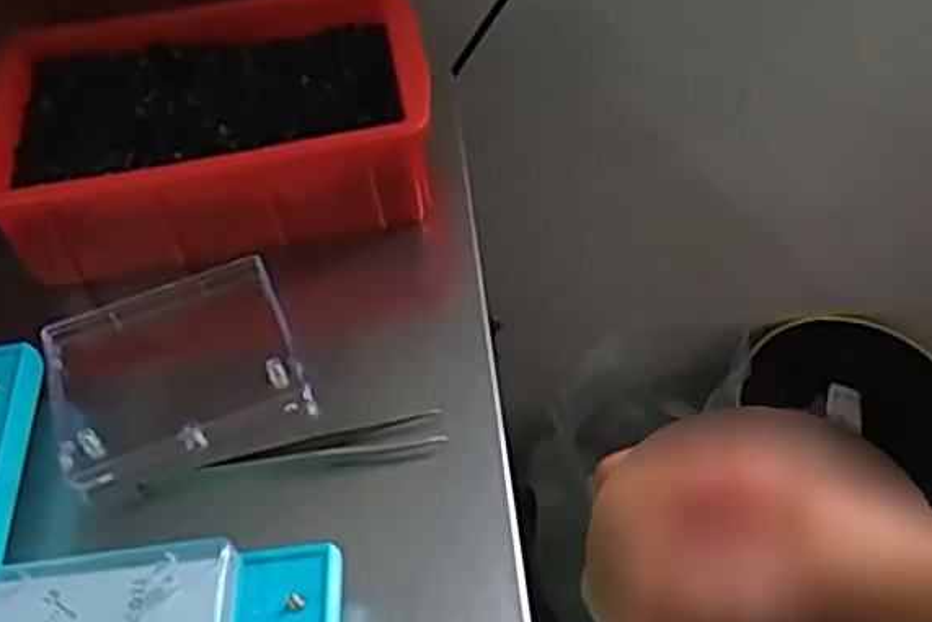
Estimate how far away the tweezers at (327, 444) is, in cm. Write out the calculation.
Opposite edges: (200, 469), (440, 416)
True span across the line of sight ≈ 9.5 cm
Span in pixels = √((440 - 200)² + (469 - 416)²) = 246 px
Focal length ≈ 950 px
Distance from the camera = focal length · true span / span in pixels = 950 · 9.5 / 246 = 36.7 cm
